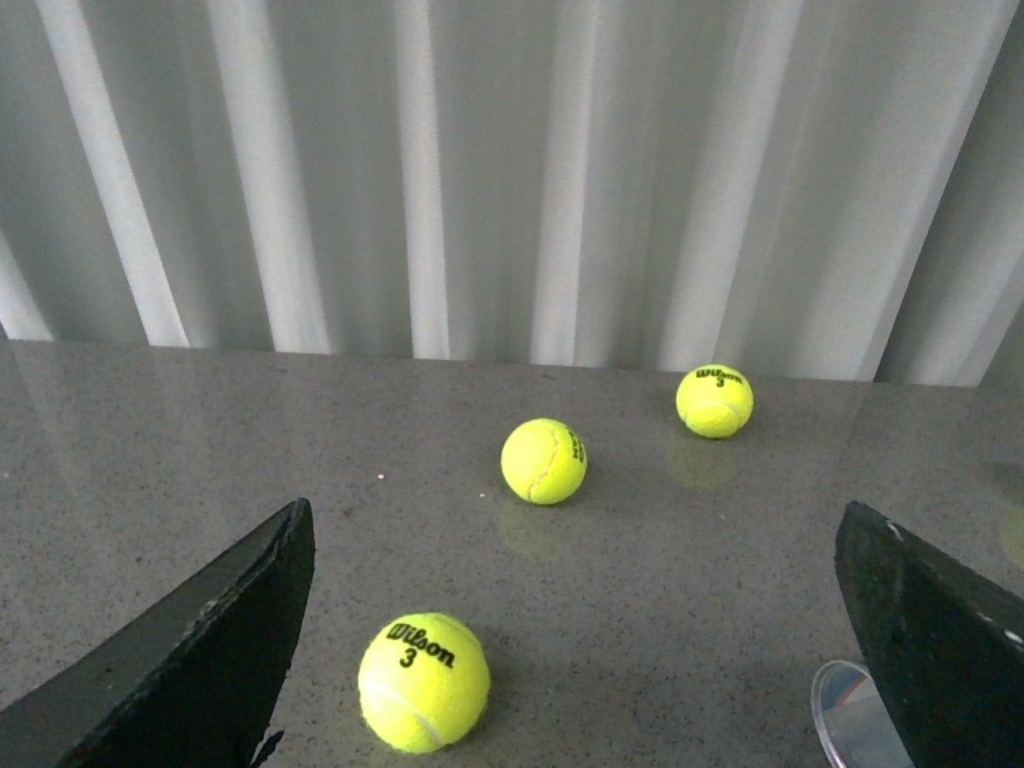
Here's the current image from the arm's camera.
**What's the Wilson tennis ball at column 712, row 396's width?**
about 6.8 cm

